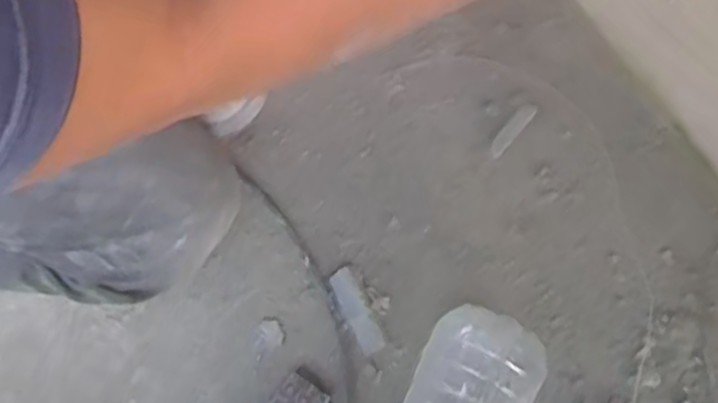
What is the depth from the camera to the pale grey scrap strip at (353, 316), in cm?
55.0
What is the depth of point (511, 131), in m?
0.611
